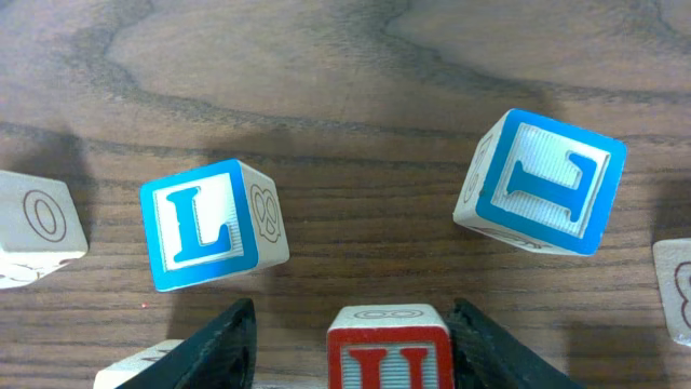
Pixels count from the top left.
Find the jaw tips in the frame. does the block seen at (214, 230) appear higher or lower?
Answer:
higher
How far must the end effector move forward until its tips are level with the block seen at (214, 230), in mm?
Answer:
8 mm
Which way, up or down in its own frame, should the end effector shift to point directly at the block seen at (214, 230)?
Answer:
up
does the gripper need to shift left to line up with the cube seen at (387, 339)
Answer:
no
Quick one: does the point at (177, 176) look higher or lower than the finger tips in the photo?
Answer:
higher
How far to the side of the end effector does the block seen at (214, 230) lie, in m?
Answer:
0.034 m to the left
